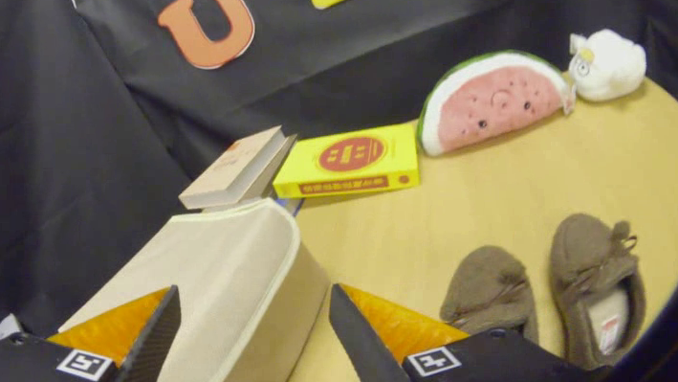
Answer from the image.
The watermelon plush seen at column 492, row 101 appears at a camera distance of 0.46 metres.
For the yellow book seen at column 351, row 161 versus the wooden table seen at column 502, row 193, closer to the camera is the wooden table.
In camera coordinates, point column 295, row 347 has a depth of 0.28 metres.
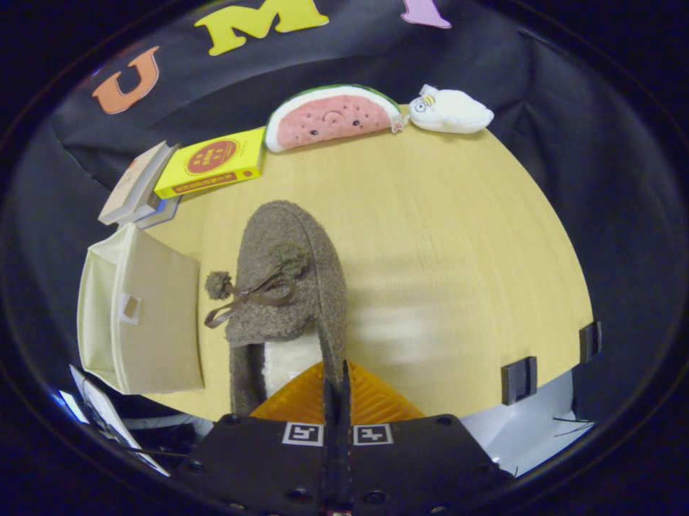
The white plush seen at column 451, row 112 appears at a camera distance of 0.35 metres.
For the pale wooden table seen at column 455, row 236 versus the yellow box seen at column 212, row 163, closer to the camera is the pale wooden table.
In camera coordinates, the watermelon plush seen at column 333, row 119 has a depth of 0.39 metres.
